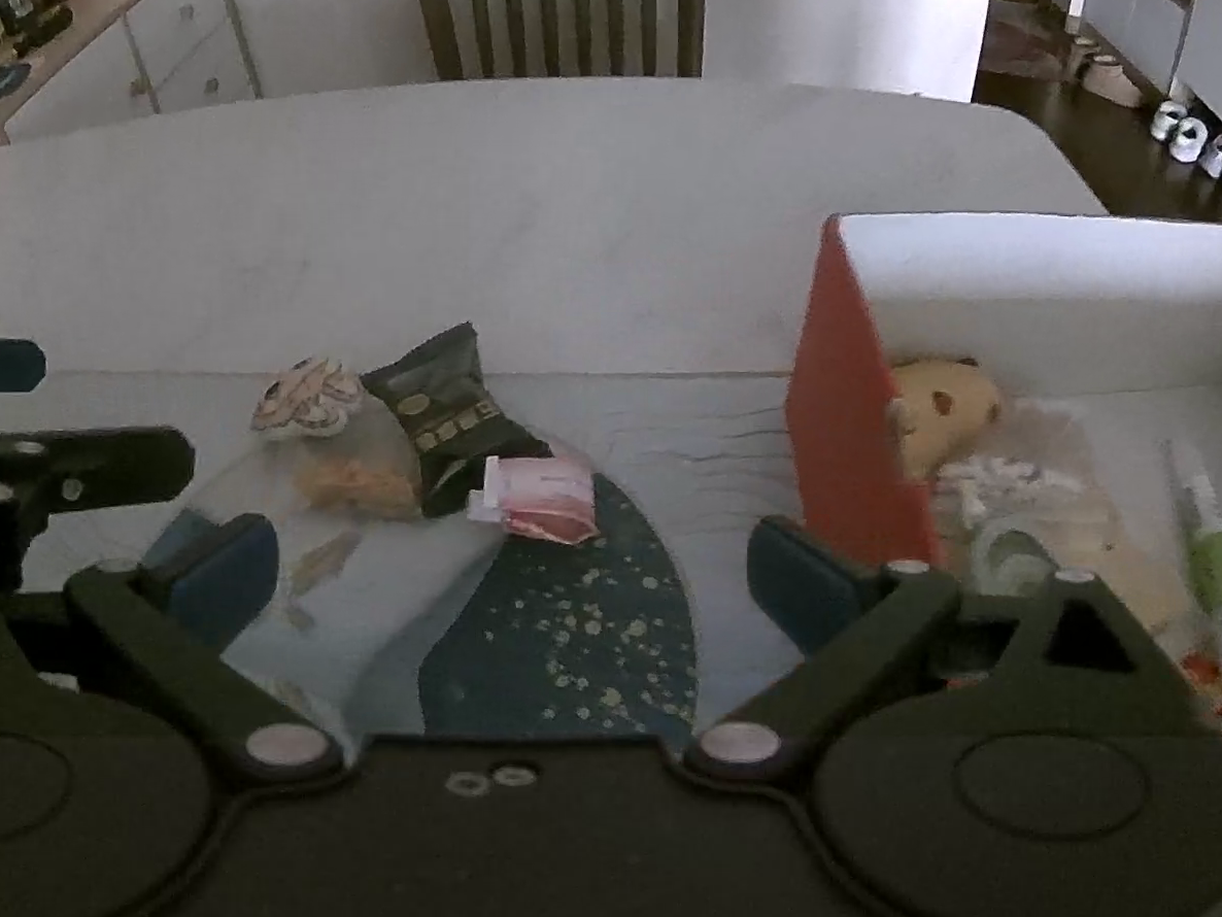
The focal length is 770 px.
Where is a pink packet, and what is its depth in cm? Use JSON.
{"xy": [541, 498], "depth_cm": 28.6}
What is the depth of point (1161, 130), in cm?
165.1
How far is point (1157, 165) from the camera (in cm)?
161.5
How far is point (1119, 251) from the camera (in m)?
0.244
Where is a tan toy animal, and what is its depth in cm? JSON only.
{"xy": [942, 410], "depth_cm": 26.2}
